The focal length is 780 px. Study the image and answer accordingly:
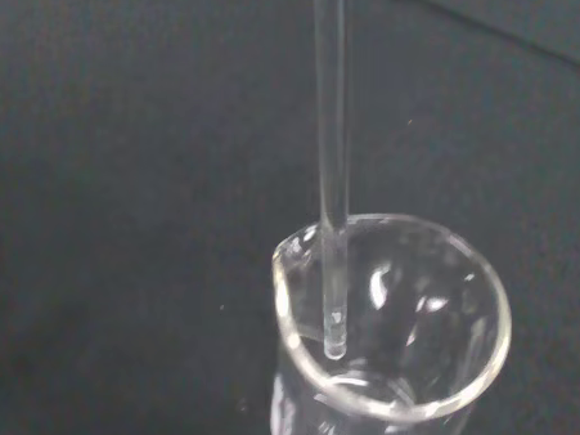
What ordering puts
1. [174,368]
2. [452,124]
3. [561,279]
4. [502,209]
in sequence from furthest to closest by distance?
1. [452,124]
2. [502,209]
3. [561,279]
4. [174,368]

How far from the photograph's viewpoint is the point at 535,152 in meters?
0.411

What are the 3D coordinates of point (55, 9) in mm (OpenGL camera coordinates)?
(-140, 125, -466)

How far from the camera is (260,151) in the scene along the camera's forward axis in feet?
1.315

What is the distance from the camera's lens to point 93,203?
373 mm

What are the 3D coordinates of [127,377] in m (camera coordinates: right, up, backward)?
(-0.065, -0.064, -0.317)

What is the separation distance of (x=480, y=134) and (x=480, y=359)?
0.690 feet

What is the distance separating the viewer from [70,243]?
357 millimetres

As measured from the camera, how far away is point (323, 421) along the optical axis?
23.1cm

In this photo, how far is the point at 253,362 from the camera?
0.325 m

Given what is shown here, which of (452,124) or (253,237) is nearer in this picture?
(253,237)

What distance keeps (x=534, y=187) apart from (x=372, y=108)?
9.3 cm

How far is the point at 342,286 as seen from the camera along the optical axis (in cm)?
26.2

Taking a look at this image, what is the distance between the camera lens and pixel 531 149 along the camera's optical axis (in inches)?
16.24

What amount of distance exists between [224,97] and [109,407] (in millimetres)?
185

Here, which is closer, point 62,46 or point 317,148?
point 317,148

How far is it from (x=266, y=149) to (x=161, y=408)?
0.148 m

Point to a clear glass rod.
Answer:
[332,142]
